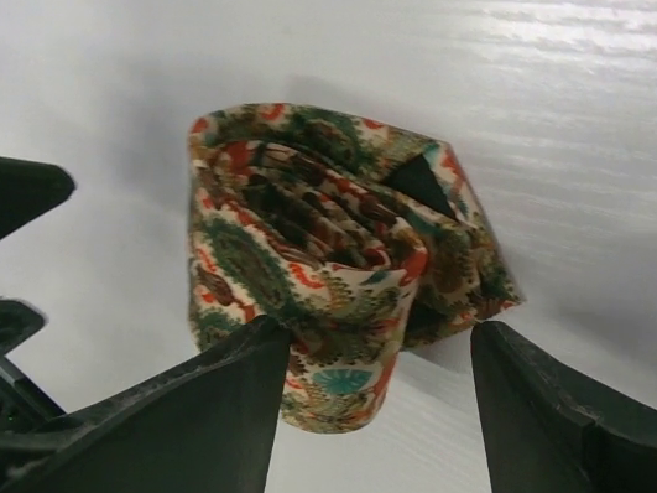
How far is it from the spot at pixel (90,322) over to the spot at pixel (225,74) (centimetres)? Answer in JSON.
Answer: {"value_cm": 25.0}
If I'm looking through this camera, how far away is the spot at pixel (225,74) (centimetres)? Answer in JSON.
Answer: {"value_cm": 23.4}
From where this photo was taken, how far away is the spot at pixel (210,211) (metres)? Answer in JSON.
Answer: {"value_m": 0.163}
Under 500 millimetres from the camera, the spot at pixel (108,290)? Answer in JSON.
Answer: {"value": true}
